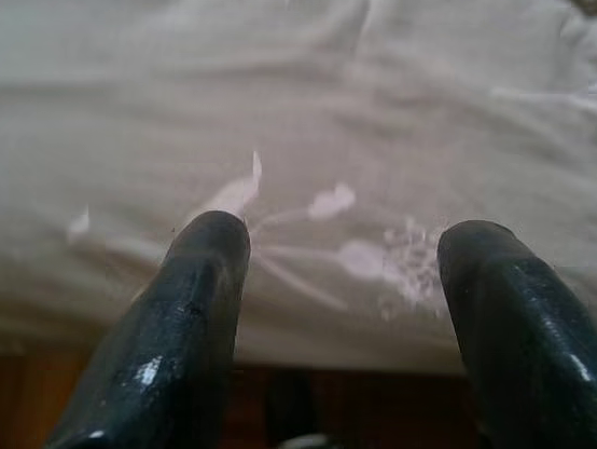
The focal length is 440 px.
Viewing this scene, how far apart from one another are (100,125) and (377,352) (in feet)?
0.71

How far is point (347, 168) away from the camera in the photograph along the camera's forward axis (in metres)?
0.26

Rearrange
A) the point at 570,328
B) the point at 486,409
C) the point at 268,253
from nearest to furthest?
the point at 570,328
the point at 486,409
the point at 268,253

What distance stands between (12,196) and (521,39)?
13.04 inches

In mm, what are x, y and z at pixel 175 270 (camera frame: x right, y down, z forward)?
(-20, 7, 71)

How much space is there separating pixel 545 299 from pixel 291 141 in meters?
0.21

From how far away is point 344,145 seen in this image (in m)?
0.26

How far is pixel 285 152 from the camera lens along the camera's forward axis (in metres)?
0.26

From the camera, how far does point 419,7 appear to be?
28.4 centimetres

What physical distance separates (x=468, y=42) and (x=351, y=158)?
11.4 centimetres

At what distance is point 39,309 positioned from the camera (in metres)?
0.26

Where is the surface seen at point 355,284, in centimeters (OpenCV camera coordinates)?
(3.3, 3.4, 25.0)

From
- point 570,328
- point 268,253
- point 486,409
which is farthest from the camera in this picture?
point 268,253

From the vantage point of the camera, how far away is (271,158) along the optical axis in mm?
260

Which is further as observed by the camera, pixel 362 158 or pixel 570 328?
pixel 362 158

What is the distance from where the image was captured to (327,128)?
265 millimetres

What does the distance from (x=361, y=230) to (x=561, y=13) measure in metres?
0.21

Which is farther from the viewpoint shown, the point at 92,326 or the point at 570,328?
the point at 92,326

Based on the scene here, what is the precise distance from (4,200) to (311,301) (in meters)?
0.19

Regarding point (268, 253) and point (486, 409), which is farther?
point (268, 253)

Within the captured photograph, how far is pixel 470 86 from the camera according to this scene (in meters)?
0.27

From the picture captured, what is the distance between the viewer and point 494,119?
10.45 inches

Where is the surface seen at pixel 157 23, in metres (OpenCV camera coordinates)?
(-0.091, -0.130, 0.281)
